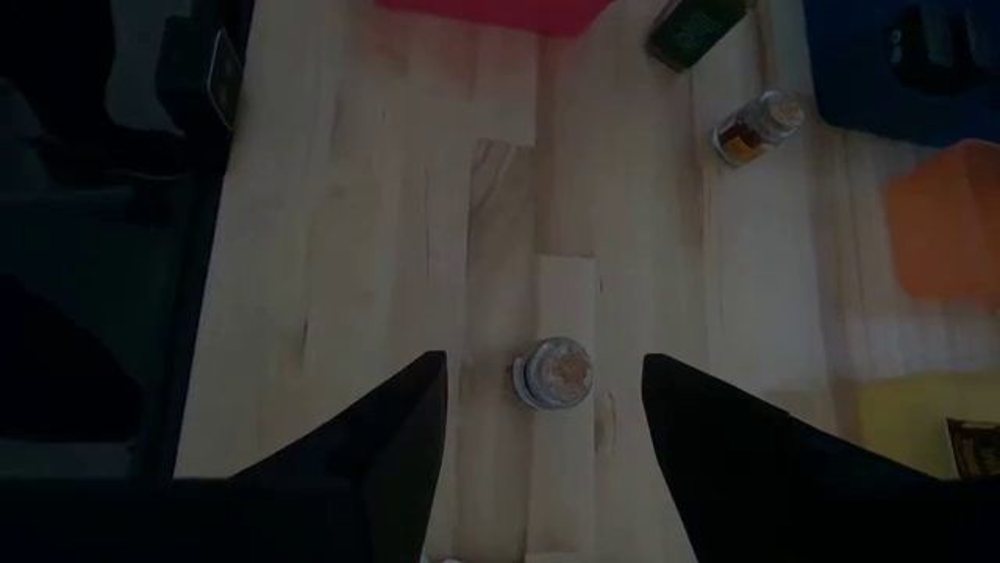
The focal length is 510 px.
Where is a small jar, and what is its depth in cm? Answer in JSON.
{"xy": [758, 127], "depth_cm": 37.2}
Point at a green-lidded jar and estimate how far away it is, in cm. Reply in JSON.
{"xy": [696, 22], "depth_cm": 36.6}
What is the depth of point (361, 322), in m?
0.305
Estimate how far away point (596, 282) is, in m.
0.357
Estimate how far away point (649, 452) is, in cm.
34.2
